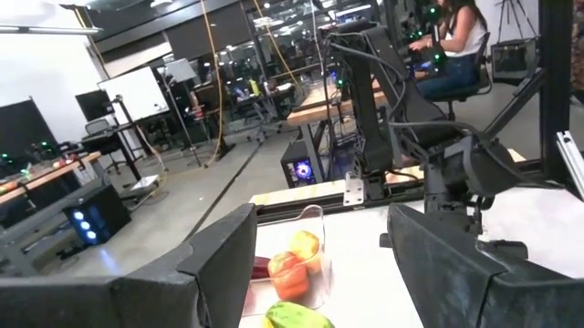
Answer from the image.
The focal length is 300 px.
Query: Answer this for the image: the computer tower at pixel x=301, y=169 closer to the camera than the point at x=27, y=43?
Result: Yep
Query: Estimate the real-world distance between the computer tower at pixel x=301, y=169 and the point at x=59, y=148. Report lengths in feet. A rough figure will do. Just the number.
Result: 10
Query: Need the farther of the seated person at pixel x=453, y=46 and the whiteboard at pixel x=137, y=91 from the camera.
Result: whiteboard
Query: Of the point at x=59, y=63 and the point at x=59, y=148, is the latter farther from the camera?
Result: Nope
